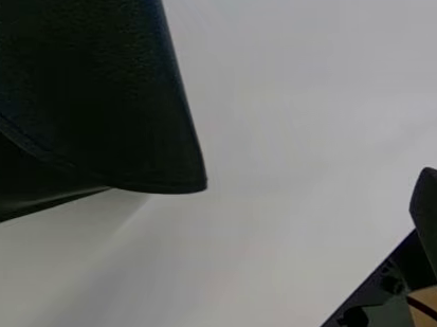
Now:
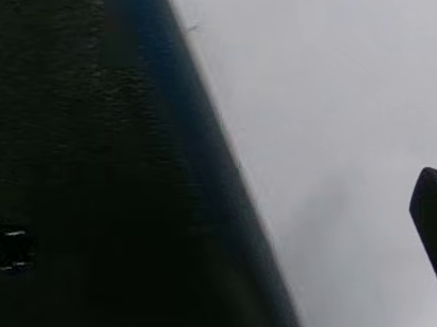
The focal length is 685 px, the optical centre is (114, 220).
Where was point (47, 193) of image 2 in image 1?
out of view
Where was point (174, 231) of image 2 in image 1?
out of view
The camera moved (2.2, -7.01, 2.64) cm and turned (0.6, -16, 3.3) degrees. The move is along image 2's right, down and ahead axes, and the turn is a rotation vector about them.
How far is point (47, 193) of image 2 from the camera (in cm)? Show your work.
In image 1: out of view, so can't triangulate
Depth by eye: about 12.2 cm
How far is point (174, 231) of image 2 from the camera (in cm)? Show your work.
In image 1: out of view, so can't triangulate
Depth by eye: about 12.2 cm
